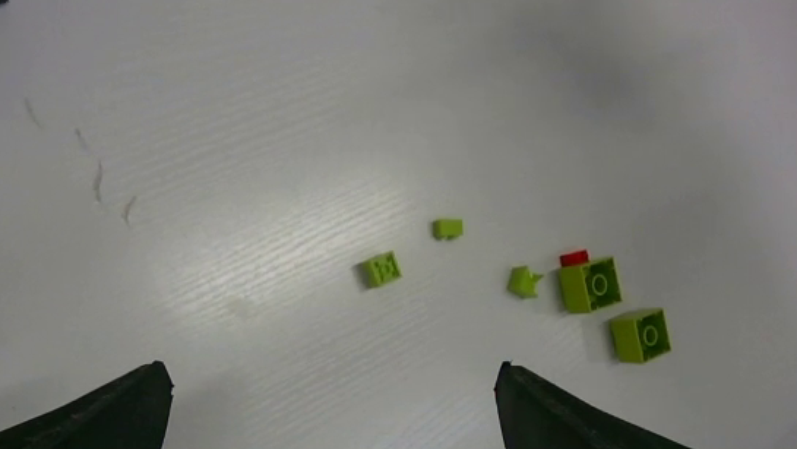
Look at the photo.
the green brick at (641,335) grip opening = 39 millimetres
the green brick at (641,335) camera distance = 391 millimetres
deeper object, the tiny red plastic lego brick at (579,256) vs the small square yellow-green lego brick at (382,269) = the tiny red plastic lego brick
